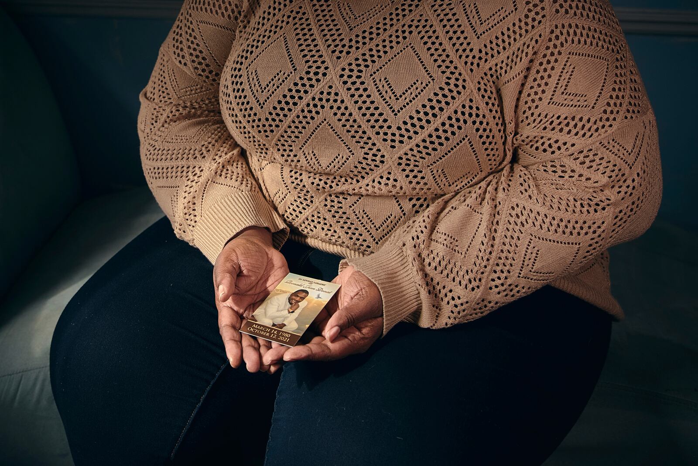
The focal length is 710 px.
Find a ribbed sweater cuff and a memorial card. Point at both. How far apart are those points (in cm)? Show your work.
Ribbed sweater cuff: pixel (237, 221), depth ≈ 78.1 cm
Memorial card: pixel (289, 309), depth ≈ 71.0 cm
Offset in the image plane ≈ 11.0 cm
Depth offset = 78.1 − 71.0 = 7.1 cm
Distance = √(offset in the image plane² + depth offset²) = √(11.0² + 7.1²) = 13.1 cm
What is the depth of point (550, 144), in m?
0.70
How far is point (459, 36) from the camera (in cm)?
68.8
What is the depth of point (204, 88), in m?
0.83
